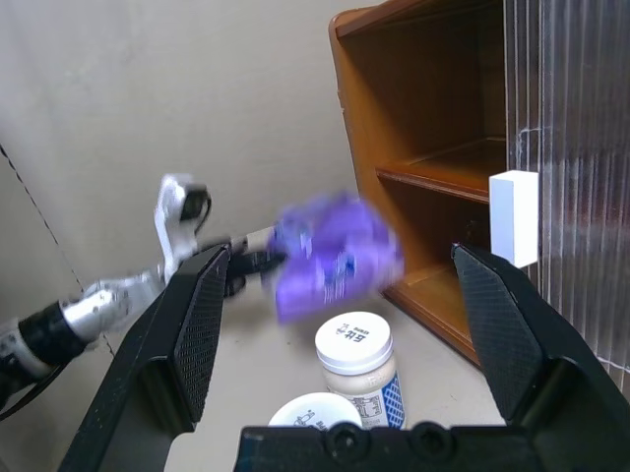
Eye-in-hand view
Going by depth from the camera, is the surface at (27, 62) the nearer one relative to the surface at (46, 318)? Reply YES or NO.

NO.

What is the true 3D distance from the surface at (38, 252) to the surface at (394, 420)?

About 35.0 in.

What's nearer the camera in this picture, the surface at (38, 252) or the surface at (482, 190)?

The surface at (482, 190).

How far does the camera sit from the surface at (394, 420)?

About 10.6 in.

